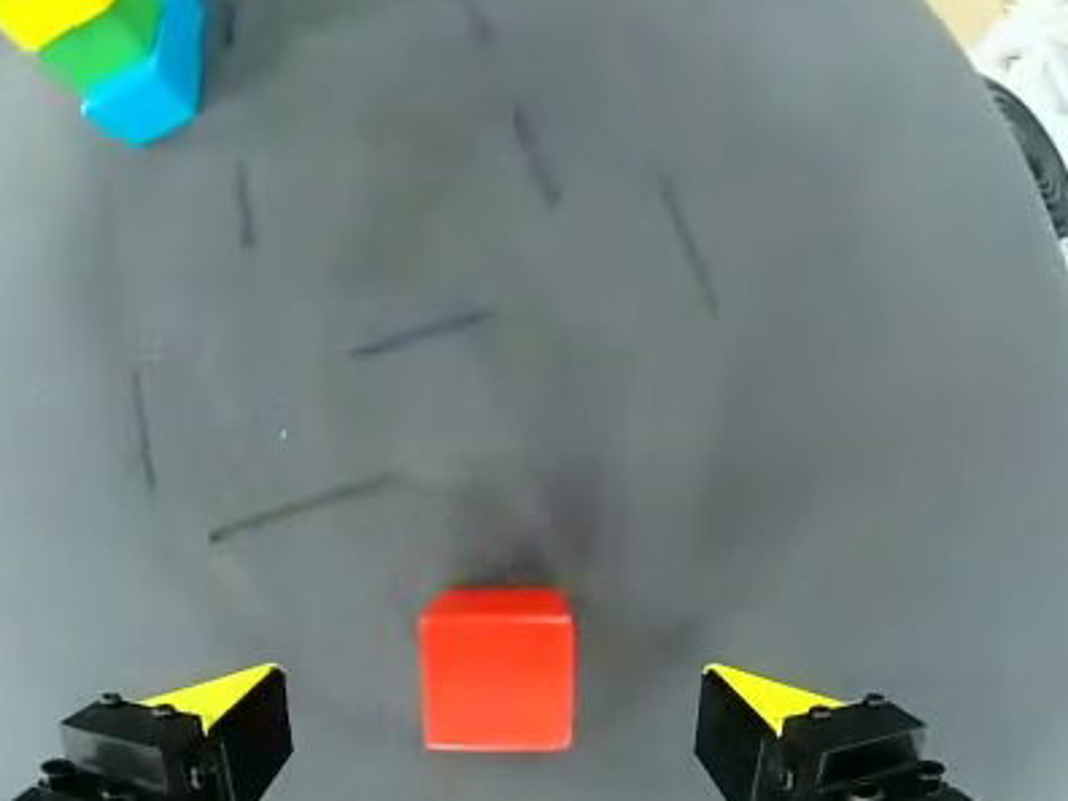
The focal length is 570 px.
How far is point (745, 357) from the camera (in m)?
0.138
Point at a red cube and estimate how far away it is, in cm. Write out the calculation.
Pixel: (500, 670)
Opposite edges: (422, 668), (575, 668)
Size in pixels = 575 - 422 = 153 px
True size: about 3.1 cm
Depth = focal length * true size / size in pixels = 570 * 3.1 / 153 = 11.5 cm
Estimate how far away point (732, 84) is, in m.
0.137
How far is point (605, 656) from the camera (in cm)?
13.9
